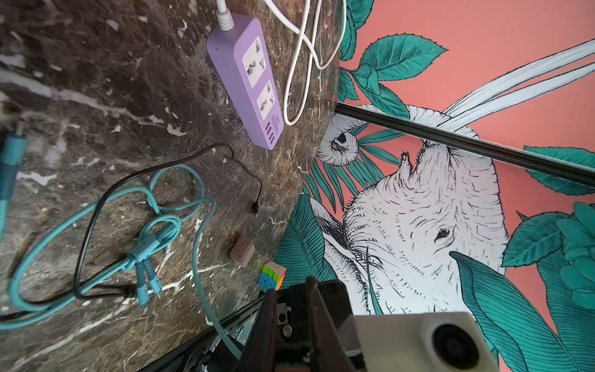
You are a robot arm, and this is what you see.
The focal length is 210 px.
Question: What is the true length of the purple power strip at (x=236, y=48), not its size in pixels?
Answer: 146 millimeters

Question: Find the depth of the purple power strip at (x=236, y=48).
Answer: 184 millimeters

